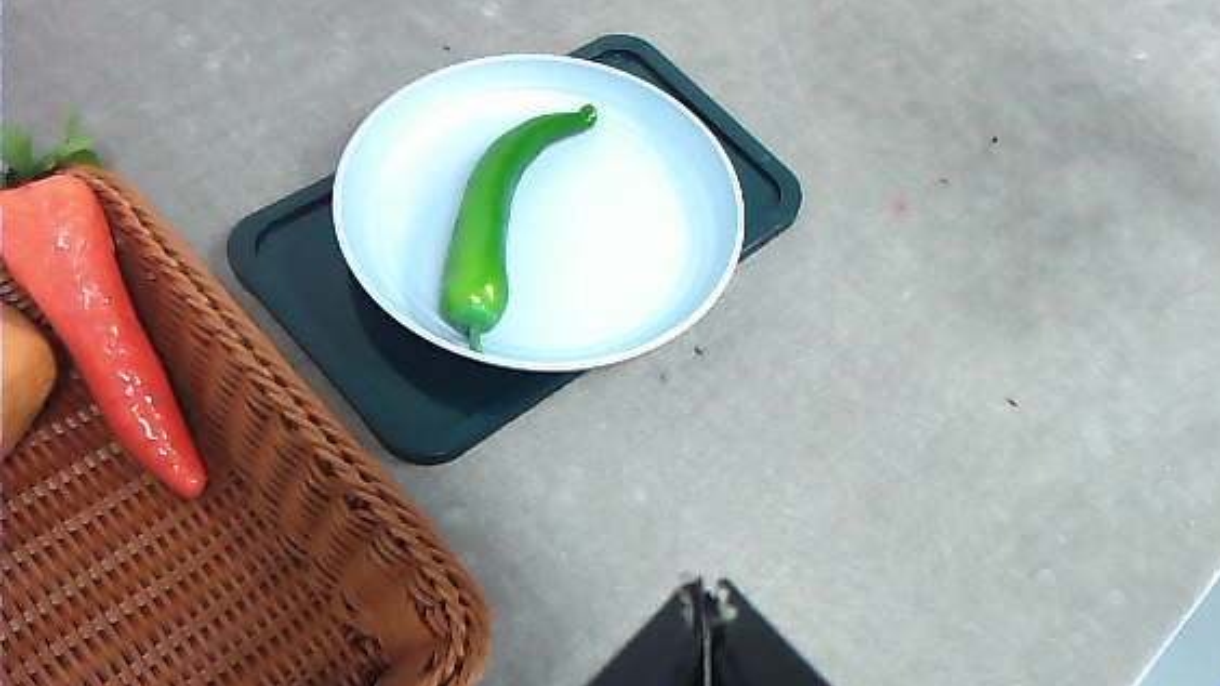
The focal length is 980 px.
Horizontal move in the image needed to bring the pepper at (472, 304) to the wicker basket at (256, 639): left.
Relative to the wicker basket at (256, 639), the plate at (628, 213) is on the right in the image.
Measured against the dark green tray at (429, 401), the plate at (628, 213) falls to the right in the image.
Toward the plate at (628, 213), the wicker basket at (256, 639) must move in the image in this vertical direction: up.
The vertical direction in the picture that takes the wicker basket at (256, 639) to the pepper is up.
